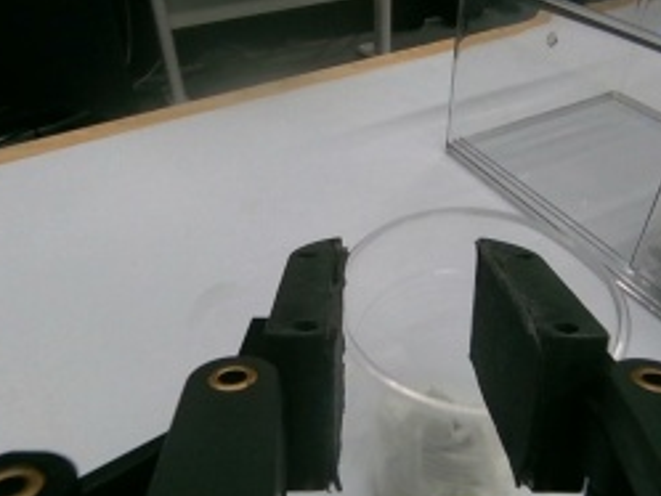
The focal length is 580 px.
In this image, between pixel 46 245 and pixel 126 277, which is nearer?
pixel 126 277

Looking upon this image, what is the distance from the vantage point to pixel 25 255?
1.012 ft

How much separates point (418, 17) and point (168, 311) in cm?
221.9

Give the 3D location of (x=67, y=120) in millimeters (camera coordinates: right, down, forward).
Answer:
(-785, -381, 1756)

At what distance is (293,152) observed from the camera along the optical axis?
0.376m

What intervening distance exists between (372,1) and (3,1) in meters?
1.199

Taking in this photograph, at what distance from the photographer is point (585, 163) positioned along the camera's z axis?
267 millimetres

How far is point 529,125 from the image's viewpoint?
29.2 cm

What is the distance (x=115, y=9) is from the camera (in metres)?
1.695

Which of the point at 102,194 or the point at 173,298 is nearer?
the point at 173,298

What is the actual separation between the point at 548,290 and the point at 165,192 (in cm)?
29.7

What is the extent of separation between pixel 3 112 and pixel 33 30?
32.2 cm

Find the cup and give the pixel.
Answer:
[455, 401]

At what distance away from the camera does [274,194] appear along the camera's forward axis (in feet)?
1.116

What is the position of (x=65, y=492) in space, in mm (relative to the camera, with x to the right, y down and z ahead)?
(-25, 23, 54)

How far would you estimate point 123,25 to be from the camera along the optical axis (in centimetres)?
172.7

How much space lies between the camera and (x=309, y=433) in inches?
3.07

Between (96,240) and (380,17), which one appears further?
(380,17)
